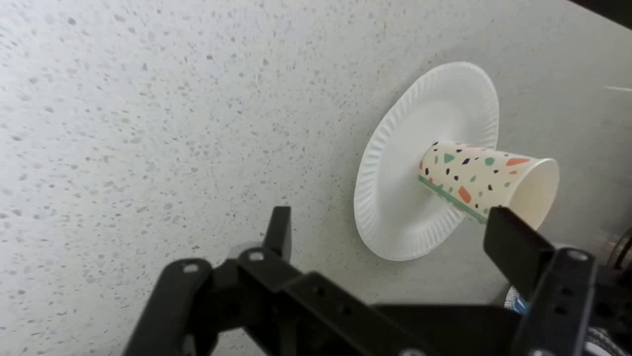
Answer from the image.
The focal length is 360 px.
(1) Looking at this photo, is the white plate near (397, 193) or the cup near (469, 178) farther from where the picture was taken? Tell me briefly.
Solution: The white plate, I'd say.
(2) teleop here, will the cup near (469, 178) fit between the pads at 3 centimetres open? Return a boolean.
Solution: False
